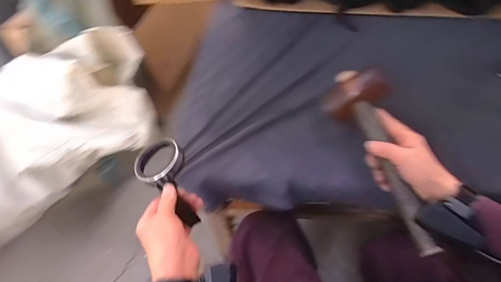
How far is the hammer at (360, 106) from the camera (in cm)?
46.5
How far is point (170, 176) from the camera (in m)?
0.438
